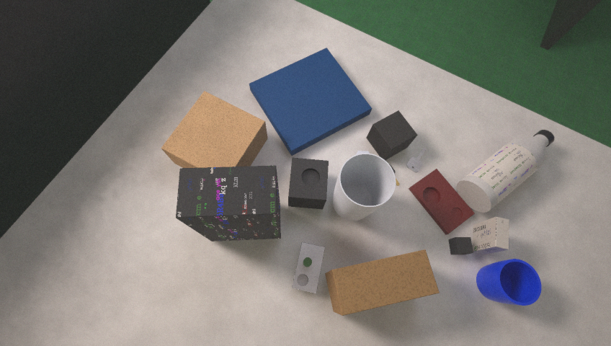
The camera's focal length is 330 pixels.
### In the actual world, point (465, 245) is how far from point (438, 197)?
3.7 in

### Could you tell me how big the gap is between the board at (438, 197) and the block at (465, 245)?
0.3 in

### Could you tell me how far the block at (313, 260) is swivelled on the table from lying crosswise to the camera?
78°

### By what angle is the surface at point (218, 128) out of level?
0°

